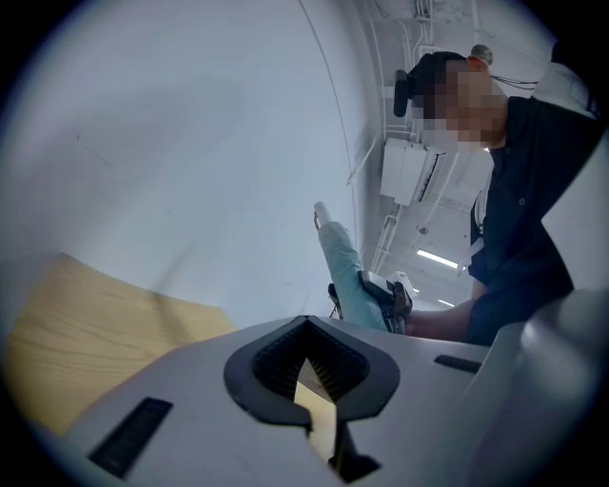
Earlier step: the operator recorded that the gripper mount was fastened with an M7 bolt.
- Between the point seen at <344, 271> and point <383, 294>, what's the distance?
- It's about 74 mm.
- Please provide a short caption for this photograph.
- Wrist-camera view of a person beside a white wall
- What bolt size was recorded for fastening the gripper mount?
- The recorded bolt size was M7.
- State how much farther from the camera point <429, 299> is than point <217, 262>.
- 5113 mm.
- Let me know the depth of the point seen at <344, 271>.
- Around 235 mm.
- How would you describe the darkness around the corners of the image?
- Heavy fisheye vignetting
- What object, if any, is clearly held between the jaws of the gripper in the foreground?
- No object is clearly held
